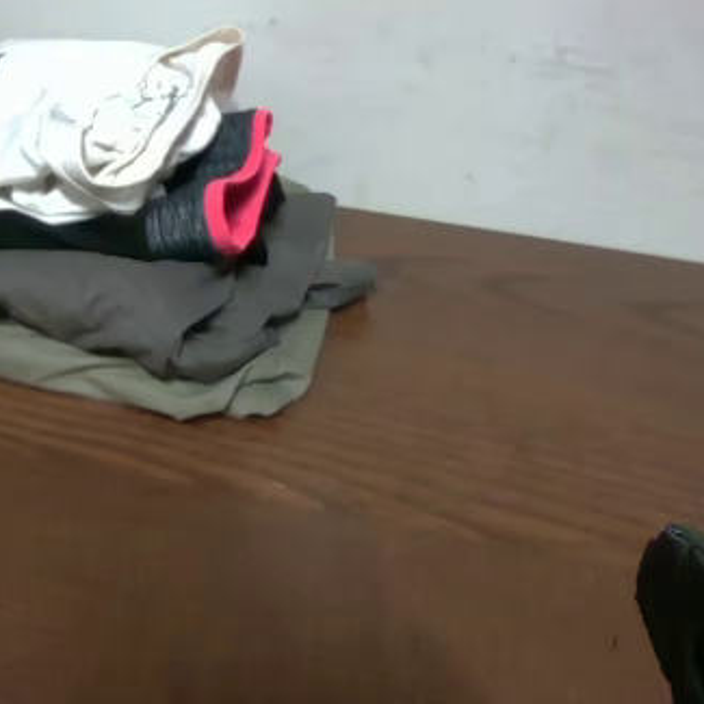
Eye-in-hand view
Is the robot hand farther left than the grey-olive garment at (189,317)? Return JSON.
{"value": false}
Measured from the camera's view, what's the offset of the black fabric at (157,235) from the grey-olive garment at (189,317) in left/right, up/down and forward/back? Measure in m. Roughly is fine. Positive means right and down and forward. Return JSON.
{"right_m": -0.02, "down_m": -0.04, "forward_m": 0.03}
